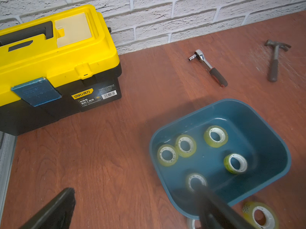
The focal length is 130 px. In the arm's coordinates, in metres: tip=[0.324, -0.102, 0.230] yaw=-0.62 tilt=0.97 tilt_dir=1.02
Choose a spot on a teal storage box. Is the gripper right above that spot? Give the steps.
Teal storage box: pixel (273, 142)
Going straight down, the gripper lands at: (145, 191)
Gap right in the image ≈ 0.258 m
Gap up in the image ≈ 0.079 m
Image right, in the arm's axes = (cos(yaw), sin(yaw)) = (cos(-0.62), sin(-0.62)) = (0.814, -0.581)
Image up, in the arm's axes = (-sin(yaw), cos(yaw)) = (0.581, 0.814)
Move = gap right * image right + gap up * image up = 0.258 * (0.814, -0.581) + 0.079 * (0.581, 0.814) = (0.256, -0.086) m
New position = tip + move = (0.324, -0.102) + (0.256, -0.086) = (0.580, -0.188) m
Length of the move = sqrt(0.256^2 + (-0.086)^2) = 0.270 m
Lined up (within 0.02 m)? 0.270 >= 0.02, so no
